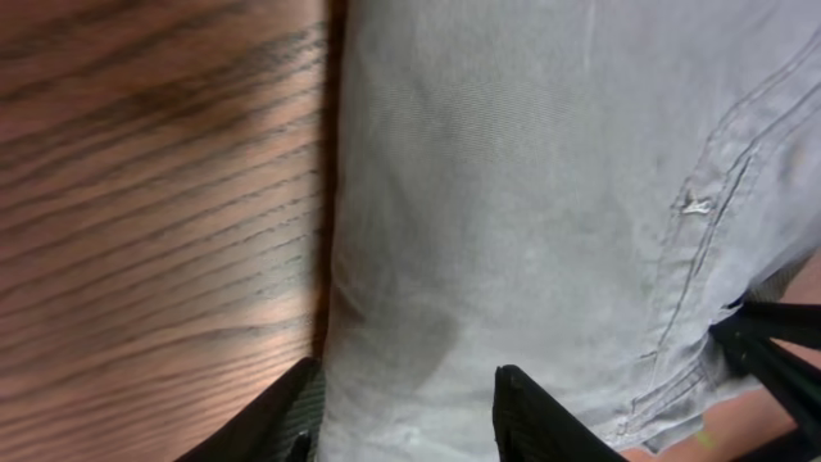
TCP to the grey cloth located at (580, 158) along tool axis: 0.071 m
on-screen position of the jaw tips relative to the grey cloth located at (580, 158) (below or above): below
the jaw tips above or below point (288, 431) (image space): above
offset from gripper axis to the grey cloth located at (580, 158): right 0.060 m, up 0.031 m
